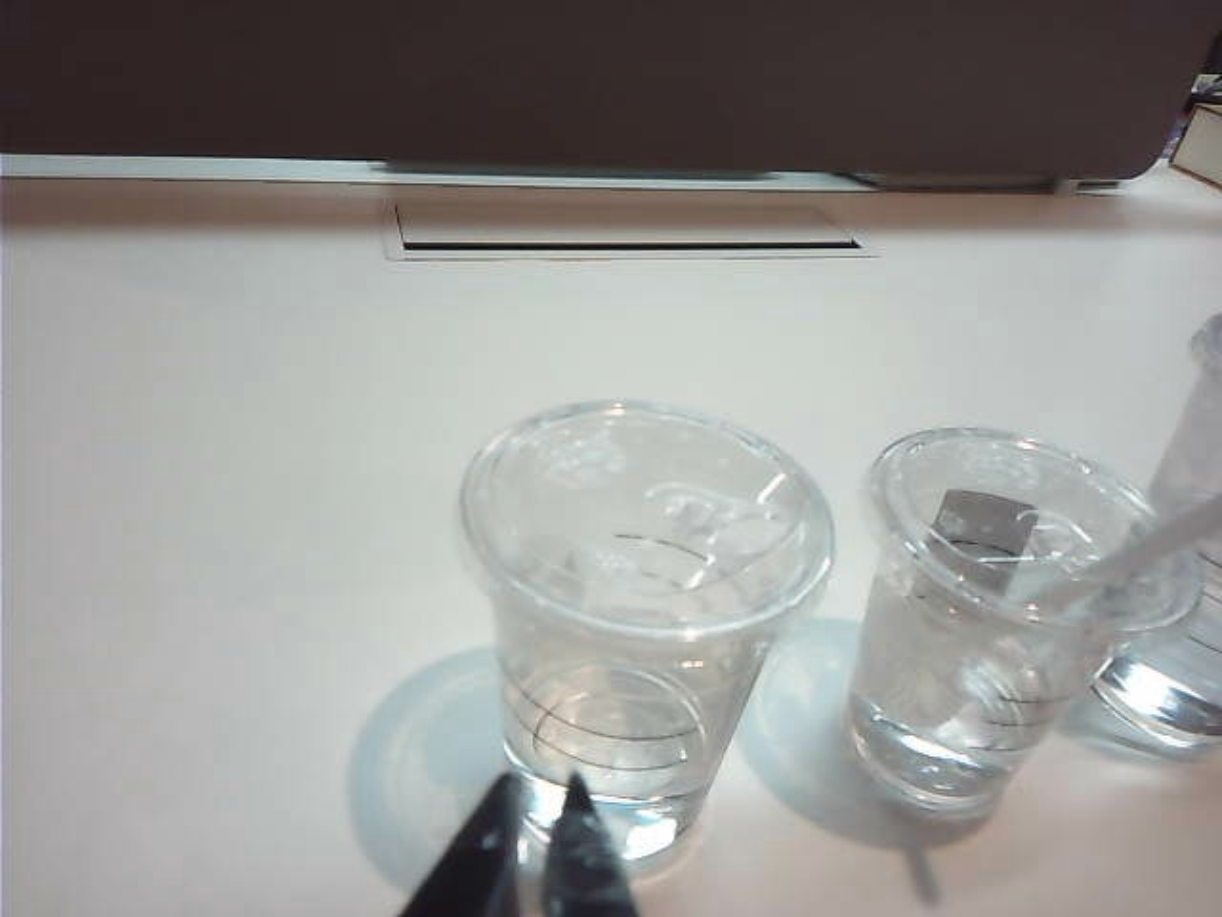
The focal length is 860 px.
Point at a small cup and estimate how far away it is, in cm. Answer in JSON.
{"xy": [646, 539], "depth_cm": 21.7}
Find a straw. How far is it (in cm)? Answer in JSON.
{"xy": [1142, 554], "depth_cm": 25.9}
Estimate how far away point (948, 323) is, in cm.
64.5
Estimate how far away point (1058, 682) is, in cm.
25.7
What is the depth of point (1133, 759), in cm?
33.0
